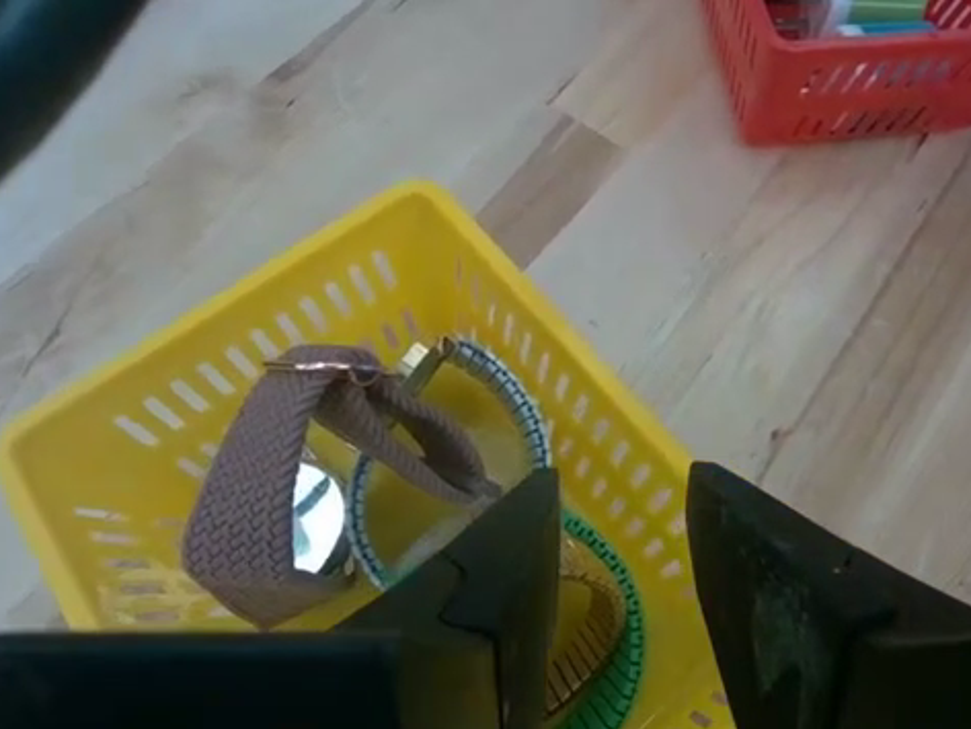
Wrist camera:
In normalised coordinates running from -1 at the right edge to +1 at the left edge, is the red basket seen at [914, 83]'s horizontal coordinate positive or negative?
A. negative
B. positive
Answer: A
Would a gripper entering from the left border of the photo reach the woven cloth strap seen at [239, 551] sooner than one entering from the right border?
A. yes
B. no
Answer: A
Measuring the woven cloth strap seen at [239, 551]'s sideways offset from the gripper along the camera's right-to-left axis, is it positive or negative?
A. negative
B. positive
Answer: B
